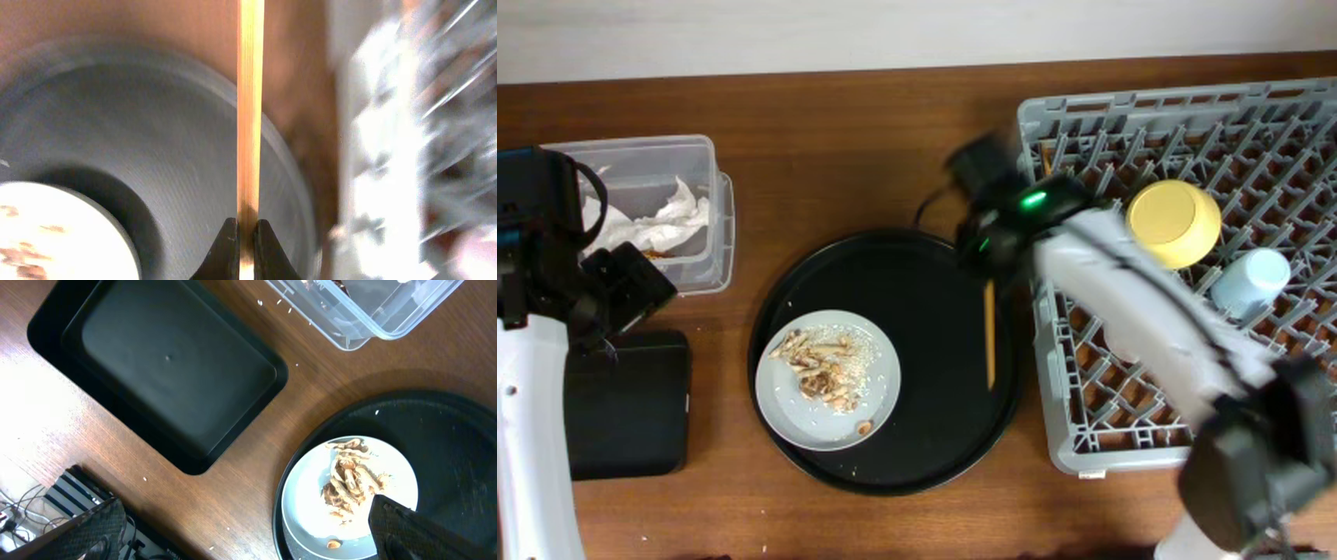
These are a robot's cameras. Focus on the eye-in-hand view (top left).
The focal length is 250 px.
Operator: By how much should the gripper move forward to bring its tips level with the large round black tray at x=155, y=156?
Robot: about 4.8 in
Operator: am I lined up on the large round black tray at x=155, y=156 to within 2 in
True or false?
Robot: false
